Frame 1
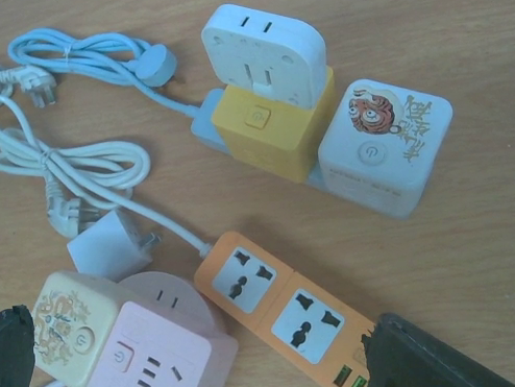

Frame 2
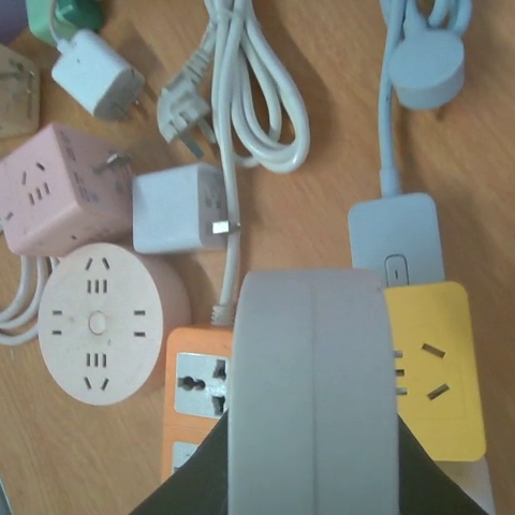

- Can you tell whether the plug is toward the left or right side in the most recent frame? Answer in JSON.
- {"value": "left"}
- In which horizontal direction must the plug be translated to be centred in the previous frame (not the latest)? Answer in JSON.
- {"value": "right"}
